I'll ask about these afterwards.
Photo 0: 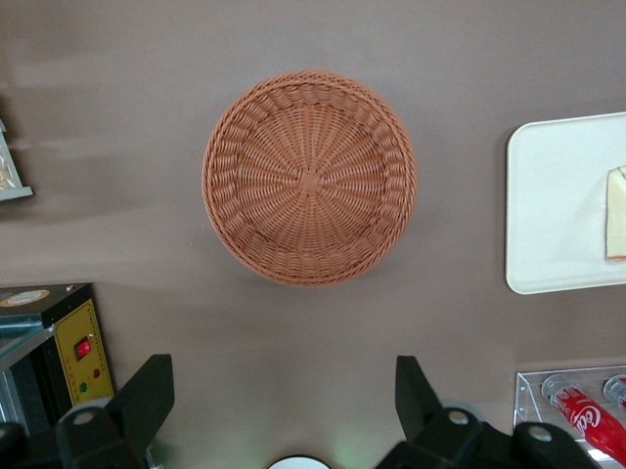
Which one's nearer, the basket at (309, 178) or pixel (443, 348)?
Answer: The basket at (309, 178).
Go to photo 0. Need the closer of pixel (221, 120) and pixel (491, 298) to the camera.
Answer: Pixel (221, 120).
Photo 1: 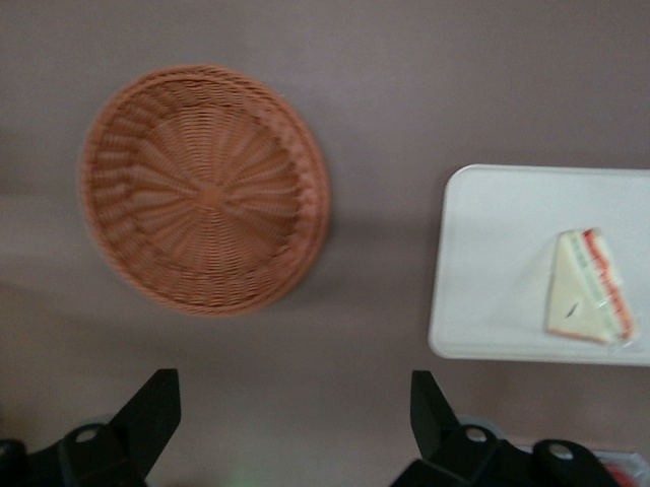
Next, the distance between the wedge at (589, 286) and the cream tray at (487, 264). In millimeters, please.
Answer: 142 mm.
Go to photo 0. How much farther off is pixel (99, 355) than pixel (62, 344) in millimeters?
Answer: 85 mm.
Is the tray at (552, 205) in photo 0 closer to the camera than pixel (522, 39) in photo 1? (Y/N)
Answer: N.
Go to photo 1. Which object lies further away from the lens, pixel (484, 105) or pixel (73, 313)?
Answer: Pixel (73, 313).
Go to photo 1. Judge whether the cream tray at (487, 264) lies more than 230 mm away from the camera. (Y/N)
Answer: Y.
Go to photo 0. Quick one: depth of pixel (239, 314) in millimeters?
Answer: 621 mm.
